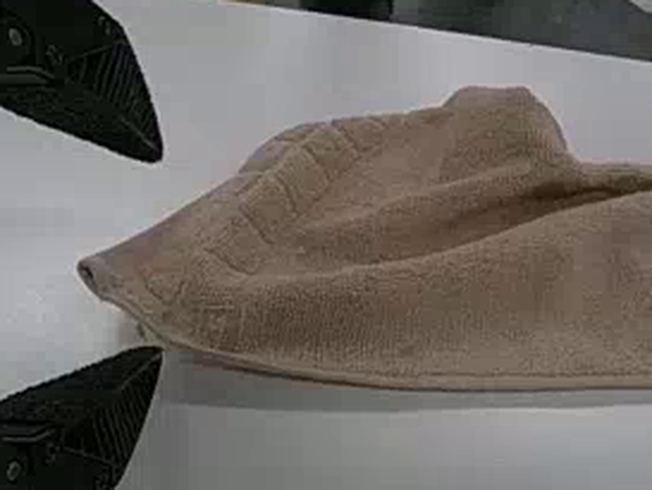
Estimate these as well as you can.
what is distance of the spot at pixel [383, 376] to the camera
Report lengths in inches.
It's about 8.2 inches away.
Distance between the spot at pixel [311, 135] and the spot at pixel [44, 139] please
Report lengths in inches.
That's roughly 6.4 inches.
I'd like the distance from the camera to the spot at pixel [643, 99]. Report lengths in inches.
Depth: 19.0 inches.
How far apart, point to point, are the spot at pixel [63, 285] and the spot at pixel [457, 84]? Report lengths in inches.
Around 14.1 inches, point to point.
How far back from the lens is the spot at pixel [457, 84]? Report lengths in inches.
17.9 inches.
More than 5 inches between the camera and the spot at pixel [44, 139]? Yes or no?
yes
